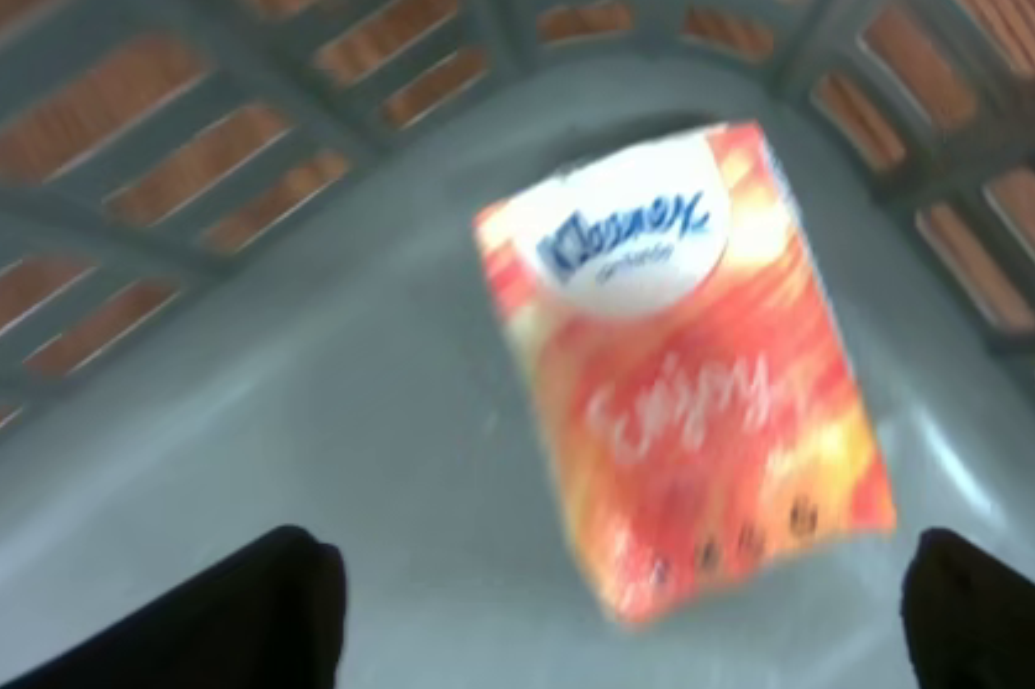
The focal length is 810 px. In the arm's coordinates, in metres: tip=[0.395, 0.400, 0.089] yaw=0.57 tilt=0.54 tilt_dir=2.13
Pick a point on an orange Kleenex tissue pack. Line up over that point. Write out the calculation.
Orange Kleenex tissue pack: pixel (705, 428)
Where the gripper would land: (609, 501)
Offset right in the image ≈ 0.016 m
Offset up in the image ≈ 0.012 m
Image right, in the arm's axes = (cos(yaw), sin(yaw)) = (cos(0.57), sin(0.57)) = (0.842, 0.540)
Image up, in the arm's axes = (-sin(yaw), cos(yaw)) = (-0.540, 0.842)
Move = offset right · image right + offset up · image up = 0.016 · (0.842, 0.540) + 0.012 · (-0.540, 0.842) = (0.007, 0.019) m
New position = tip + move = (0.395, 0.400) + (0.007, 0.019) = (0.402, 0.419) m
Distance to move = √(0.007² + 0.019²) = 0.02025 m
Already lined up (within 0.02 m)? 0.02025 ≥ 0.02, so no
